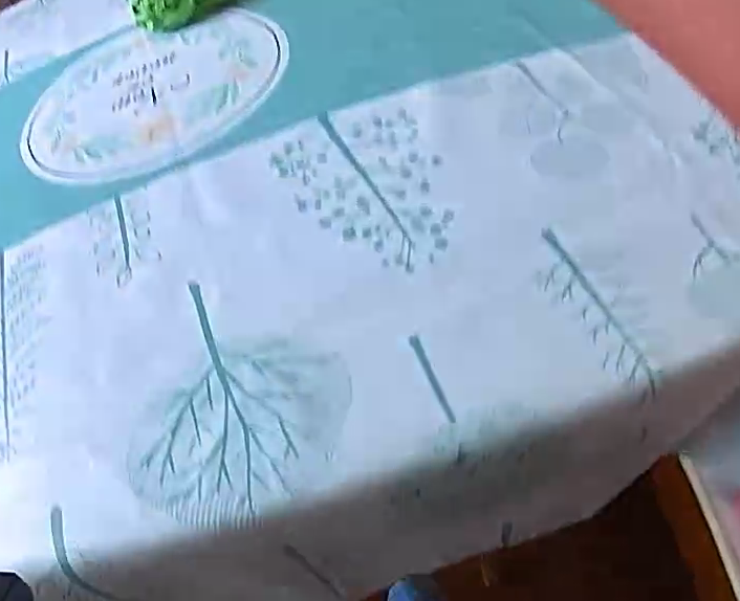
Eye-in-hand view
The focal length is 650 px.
(1) ok so the surface at [328, 251] and the surface at [258, 513], which one is further away from the camera in this shot
Solution: The surface at [328, 251].
(2) Where along the depth axis is the surface at [12, 373], counting from the camera in mm?
Solution: 289 millimetres.
(3) Work out how far the surface at [50, 259] is from the camera's viewpoint. In mm, please.
Solution: 334 millimetres.
(4) Is the distance from the camera to the surface at [562, 231] smaller than the distance from the camera to the surface at [421, 109]? Yes or no?
Solution: Yes.
(5) Looking at this photo, what's the depth of the surface at [603, 177] in mm?
Solution: 314 millimetres.
(6) What is the Euclidean distance between the surface at [258, 513] and the surface at [12, 373] in mm?
Solution: 157 millimetres.
(7) how far the surface at [421, 109] from the surface at [603, 177]
In mm, please.
Solution: 109 millimetres.
